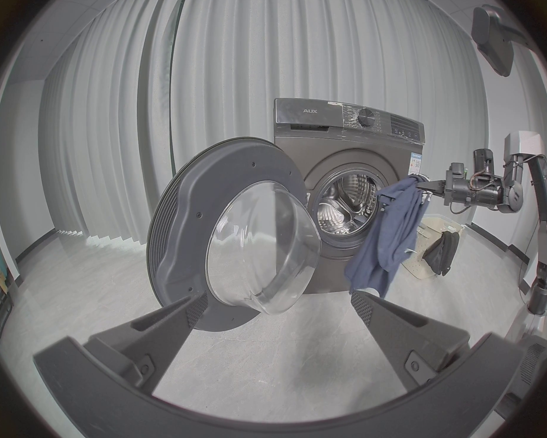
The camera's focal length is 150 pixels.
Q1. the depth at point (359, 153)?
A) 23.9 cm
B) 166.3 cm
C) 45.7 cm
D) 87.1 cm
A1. C)

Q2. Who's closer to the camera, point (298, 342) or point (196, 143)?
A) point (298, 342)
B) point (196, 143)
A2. A)

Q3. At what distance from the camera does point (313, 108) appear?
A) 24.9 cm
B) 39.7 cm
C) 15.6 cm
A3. B)

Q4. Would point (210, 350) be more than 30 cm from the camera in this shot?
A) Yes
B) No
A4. A)

